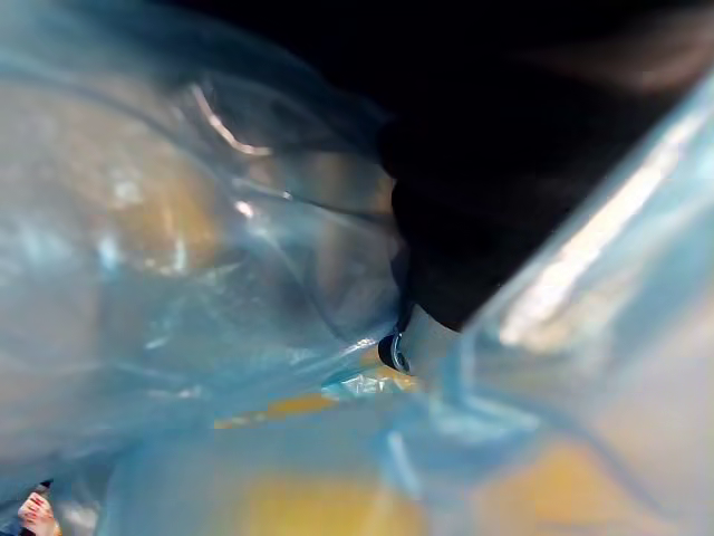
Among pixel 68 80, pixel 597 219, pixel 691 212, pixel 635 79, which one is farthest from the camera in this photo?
pixel 597 219

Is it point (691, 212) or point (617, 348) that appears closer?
point (691, 212)

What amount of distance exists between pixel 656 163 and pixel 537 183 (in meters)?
0.086

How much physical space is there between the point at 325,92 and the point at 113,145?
77 mm

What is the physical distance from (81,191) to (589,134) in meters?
0.152

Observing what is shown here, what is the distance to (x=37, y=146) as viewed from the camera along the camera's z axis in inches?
4.07

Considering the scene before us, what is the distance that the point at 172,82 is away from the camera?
3.74 inches

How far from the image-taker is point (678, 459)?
17.5 cm

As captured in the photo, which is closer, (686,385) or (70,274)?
(70,274)

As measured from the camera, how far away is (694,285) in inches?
5.57

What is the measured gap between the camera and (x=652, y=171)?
148 mm

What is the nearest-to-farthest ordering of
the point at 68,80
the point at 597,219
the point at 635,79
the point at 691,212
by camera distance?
1. the point at 635,79
2. the point at 68,80
3. the point at 691,212
4. the point at 597,219

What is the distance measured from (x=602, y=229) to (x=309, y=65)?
16.8 cm

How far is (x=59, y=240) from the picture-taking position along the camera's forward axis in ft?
0.351

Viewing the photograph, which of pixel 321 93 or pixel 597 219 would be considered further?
pixel 597 219

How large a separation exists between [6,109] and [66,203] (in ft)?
0.114

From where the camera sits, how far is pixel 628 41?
66mm

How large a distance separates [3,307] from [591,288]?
9.55 inches

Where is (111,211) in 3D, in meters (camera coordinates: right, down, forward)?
(-0.086, -0.023, 0.114)

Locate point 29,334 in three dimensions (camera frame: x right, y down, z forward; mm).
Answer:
(-105, 17, 105)

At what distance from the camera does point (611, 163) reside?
0.310 ft

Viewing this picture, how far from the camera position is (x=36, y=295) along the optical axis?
0.111m

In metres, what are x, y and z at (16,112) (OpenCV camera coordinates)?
(-0.093, -0.044, 0.088)
